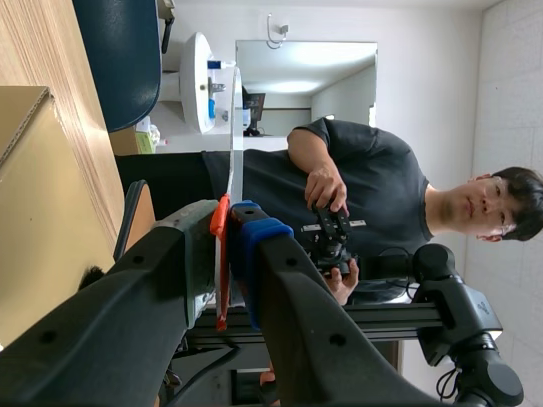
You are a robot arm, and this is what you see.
1. Which is closer: pixel 180,149, pixel 336,81? Answer in JSON.
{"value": "pixel 180,149"}
2. Is the gap between the camera and pixel 481,170 smaller than 600 cm? Answer in JSON.
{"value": true}
3. what is distance of pixel 137,147 to the camera
(in centimeters) Answer in JSON.
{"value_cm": 199}
4. Estimate the camera's range to pixel 349,57. (in centimeters) Answer in JSON.
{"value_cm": 261}
